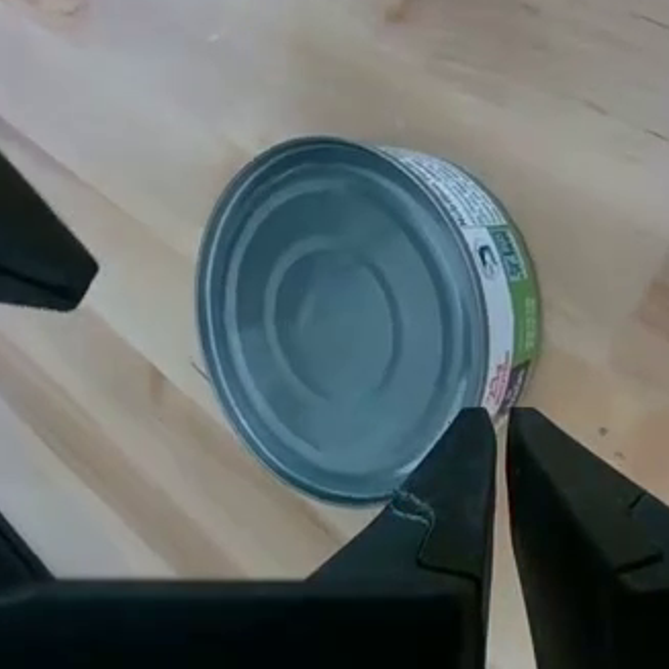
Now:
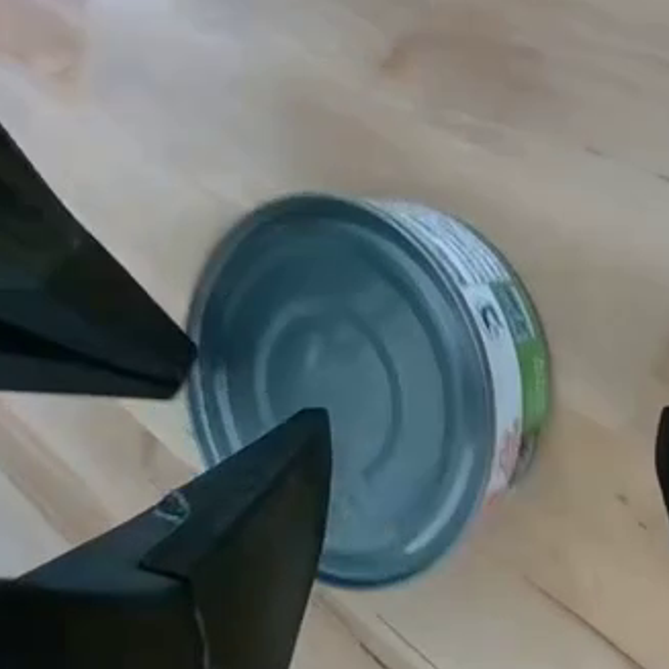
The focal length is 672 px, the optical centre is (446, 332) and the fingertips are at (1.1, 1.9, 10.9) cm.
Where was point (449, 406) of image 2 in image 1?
[446, 339]
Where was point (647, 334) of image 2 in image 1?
[631, 278]
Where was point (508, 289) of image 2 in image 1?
[504, 232]
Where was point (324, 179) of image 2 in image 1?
[331, 125]
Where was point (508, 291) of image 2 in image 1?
[504, 234]
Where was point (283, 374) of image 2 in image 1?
[293, 307]
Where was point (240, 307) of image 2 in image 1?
[251, 243]
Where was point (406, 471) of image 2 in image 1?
[403, 399]
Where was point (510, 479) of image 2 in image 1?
[499, 407]
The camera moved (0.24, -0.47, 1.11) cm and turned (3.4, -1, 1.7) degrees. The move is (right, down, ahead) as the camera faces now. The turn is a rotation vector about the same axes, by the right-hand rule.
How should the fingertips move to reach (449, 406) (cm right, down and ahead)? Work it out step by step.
In image 1: (446, 339)
Lens distortion: small
With the camera's turn undone = (446, 339) rotated by (-3.4, 1, -1.7) degrees = (459, 379)
Shift in y = 379 - 406 = -27 px
Pixels from centre = 379 - 332 = 47 px
Depth = (focal length * move down - pixels from centre * move ahead) / shift = (672 * (-0.47) - 47 * 1.11) / (-27) = (-315.84 - 52.17) / (-27) = -368.01 / (-27) = 13.6 cm
Right of the camera = (x - centre x) * depth / focal length = (449 - 446) * 13.6 / 672 = 0.1 cm
Down from the camera = (y - centre y) * depth / focal length = (406 - 332) * 13.6 / 672 = 1.5 cm
From the fingertips = (right, down, depth) - fingertips = (0.1, 1.5, 13.6) - (1.1, 1.9, 10.9) = (-1.0, -0.4, 2.7) cm
Between the fingers? no
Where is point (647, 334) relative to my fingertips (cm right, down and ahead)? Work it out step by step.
In image 1: (631, 278)
Lens distortion: small
With the camera's turn undone = (631, 278) rotated by (-3.4, 1, -1.7) degrees = (642, 312)
Shift in y = 312 - 334 = -22 px
Pixels from centre = 312 - 332 = -20 px
Depth = (focal length * move down - pixels from centre * move ahead) / shift = (672 * (-0.47) - (-20) * 1.11) / (-22) = (-315.84 - (-22.2)) / (-22) = -293.64 / (-22) = 13.3 cm
Right of the camera = (x - centre x) * depth / focal length = (647 - 446) * 13.3 / 672 = 4.0 cm
Down from the camera = (y - centre y) * depth / focal length = (334 - 332) * 13.3 / 672 = 0.0 cm
From the fingertips = (right, down, depth) - fingertips = (4.0, 0.0, 13.3) - (1.1, 1.9, 10.9) = (2.9, -1.9, 2.4) cm
Between the fingers? no
